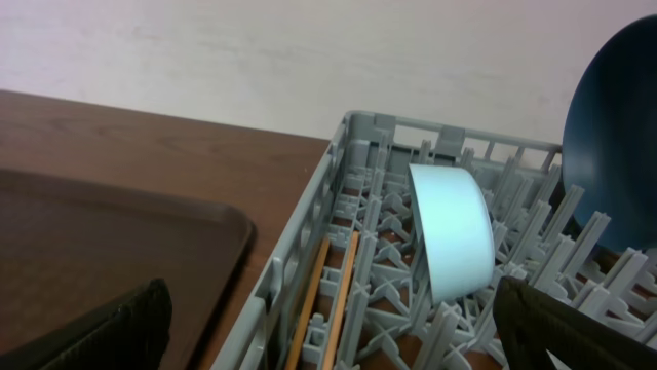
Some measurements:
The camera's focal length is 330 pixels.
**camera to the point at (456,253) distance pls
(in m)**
roughly 0.227 meters

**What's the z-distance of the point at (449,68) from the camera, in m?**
roughly 0.529 meters

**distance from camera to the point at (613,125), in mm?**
roughly 348 millimeters

